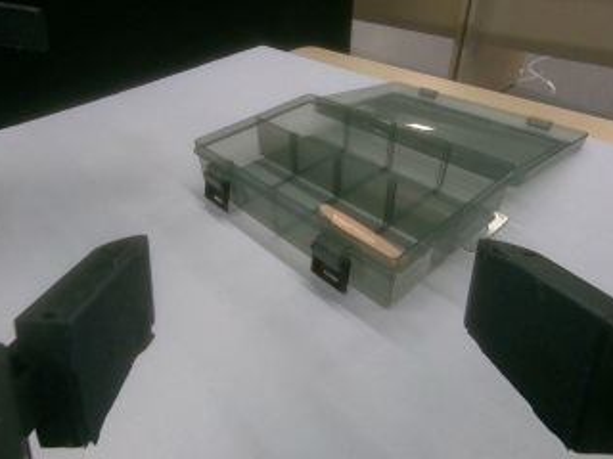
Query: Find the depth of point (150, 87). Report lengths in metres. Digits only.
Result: 0.535
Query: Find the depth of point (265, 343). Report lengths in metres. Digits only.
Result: 0.227
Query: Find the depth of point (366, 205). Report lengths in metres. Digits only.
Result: 0.307
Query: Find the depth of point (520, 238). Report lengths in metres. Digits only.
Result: 0.291
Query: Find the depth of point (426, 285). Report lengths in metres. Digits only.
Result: 0.259
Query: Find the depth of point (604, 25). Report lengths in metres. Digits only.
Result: 1.227
